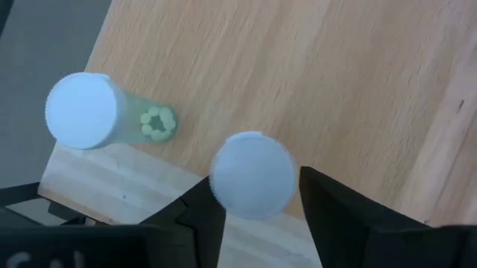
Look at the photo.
Which way, right or left, would I slide the gripper in a photo edit to move it away from the green bottle at (100,115)? -> right
If the arm reached for the image centre instead of the green bottle at (100,115), which way would it be off from the green bottle at (100,115), left or right? -> right
A horizontal line sweeps down the photo from the top edge. Which of the white-capped bottle at (252,176) or the green bottle at (100,115) does it touch first? -> the green bottle
